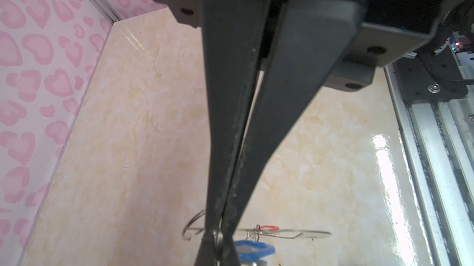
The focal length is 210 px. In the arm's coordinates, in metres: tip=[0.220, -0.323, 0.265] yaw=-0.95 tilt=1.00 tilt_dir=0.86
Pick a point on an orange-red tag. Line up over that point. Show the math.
Orange-red tag: pixel (269, 227)
Where the gripper would land: (276, 242)
Gap right in the picture ~ -0.008 m
Gap up in the picture ~ 0.018 m
Picture right, in the arm's axes = (cos(yaw), sin(yaw)) = (cos(-0.95), sin(-0.95)) = (0.582, -0.813)
Picture up, in the arm's axes = (-sin(yaw), cos(yaw)) = (0.813, 0.582)
Move = gap right * picture right + gap up * picture up = -0.008 * (0.582, -0.813) + 0.018 * (0.813, 0.582) = (0.010, 0.017) m
New position = tip + move = (0.220, -0.323) + (0.010, 0.017) = (0.230, -0.306) m
Length of the move = sqrt(0.010**2 + 0.017**2) = 0.01972 m
Lined up already (within 0.02 m)? 0.01972 < 0.02, so yes
